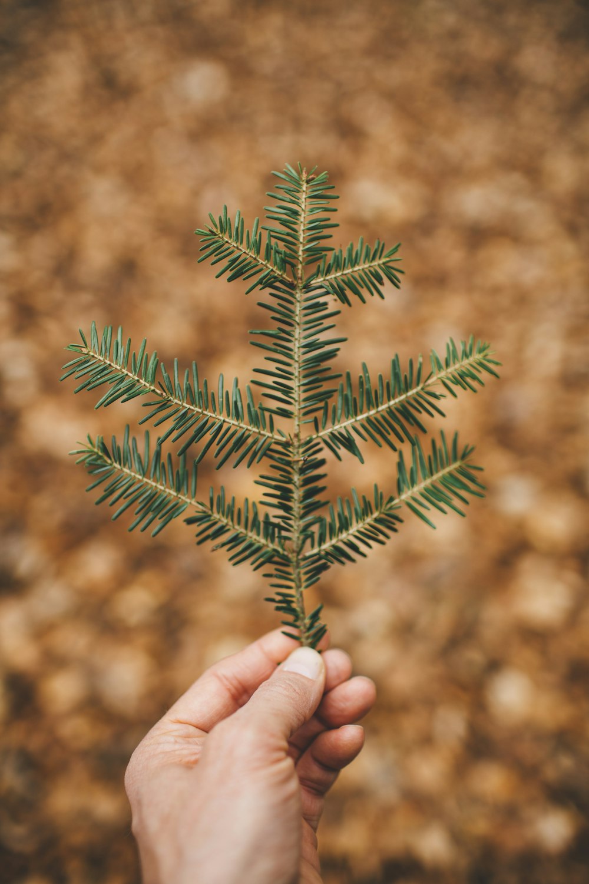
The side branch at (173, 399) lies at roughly 27 cm from the camera.
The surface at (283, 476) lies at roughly 29 cm from the camera.
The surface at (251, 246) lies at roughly 27 cm from the camera.
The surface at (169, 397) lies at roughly 27 cm from the camera.
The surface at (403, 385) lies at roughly 28 cm from the camera.
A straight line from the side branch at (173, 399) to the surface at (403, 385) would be 10 cm long.
